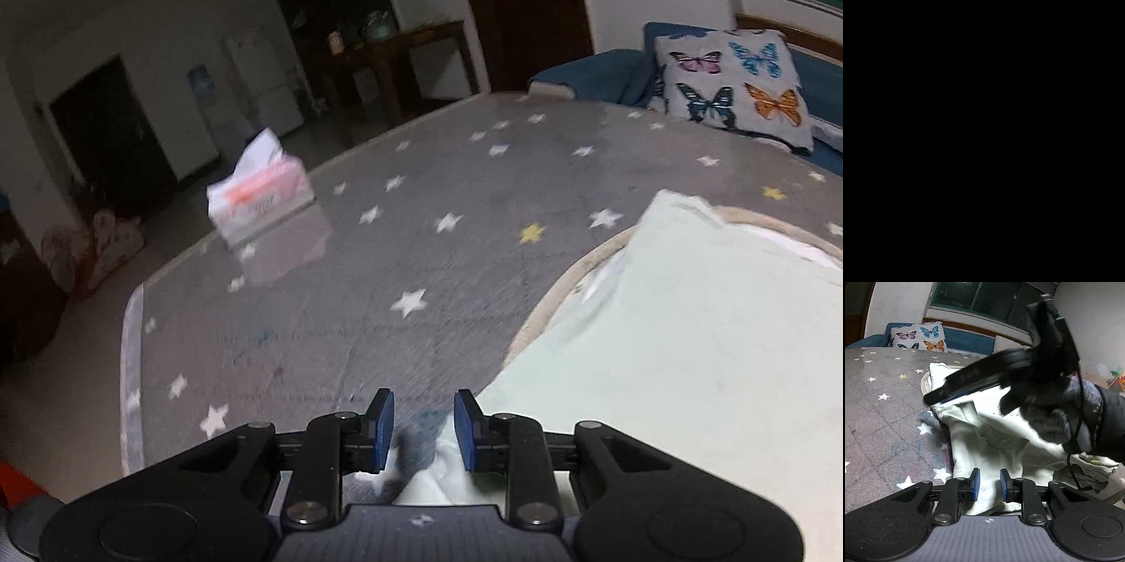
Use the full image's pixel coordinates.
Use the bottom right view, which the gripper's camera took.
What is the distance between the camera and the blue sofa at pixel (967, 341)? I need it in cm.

180.6 cm.

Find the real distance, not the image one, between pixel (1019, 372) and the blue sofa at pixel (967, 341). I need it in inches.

76.2 in.

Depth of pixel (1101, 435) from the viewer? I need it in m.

0.160 m.

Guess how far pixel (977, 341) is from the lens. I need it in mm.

1849 mm.

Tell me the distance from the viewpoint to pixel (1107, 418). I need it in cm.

15.4 cm.

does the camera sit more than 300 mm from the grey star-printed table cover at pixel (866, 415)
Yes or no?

No.

